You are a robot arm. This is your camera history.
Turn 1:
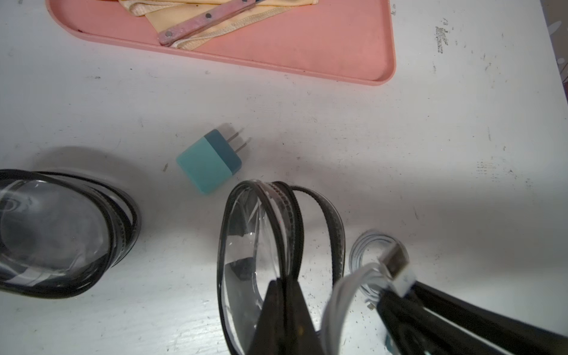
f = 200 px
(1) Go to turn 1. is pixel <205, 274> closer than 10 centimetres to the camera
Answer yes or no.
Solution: No.
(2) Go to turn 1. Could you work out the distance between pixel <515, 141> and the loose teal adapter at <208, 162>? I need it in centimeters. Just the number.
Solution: 46.5
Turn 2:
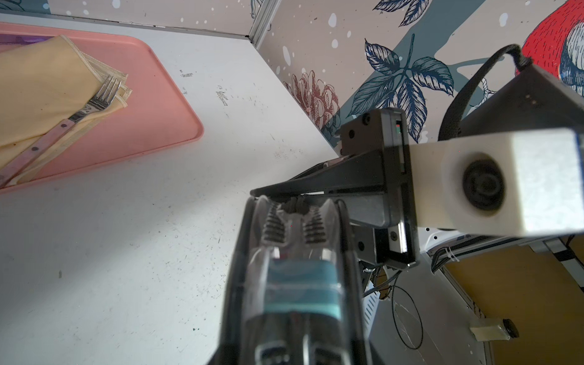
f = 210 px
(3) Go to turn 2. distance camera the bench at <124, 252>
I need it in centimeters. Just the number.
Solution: 29.4
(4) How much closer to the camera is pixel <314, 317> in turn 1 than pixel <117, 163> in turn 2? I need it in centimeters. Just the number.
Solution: 12.8
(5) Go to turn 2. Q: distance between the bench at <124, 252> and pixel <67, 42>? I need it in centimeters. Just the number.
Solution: 35.0
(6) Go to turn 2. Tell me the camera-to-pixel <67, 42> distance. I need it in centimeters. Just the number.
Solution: 35.2
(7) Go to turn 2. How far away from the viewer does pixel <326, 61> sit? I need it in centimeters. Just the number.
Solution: 71.5
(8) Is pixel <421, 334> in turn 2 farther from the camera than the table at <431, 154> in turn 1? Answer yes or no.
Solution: Yes.
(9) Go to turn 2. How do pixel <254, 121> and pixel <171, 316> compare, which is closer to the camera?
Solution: pixel <171, 316>
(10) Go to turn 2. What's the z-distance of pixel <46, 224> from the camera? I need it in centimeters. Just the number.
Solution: 26.4
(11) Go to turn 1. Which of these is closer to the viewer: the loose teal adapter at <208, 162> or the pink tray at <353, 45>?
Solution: loose teal adapter
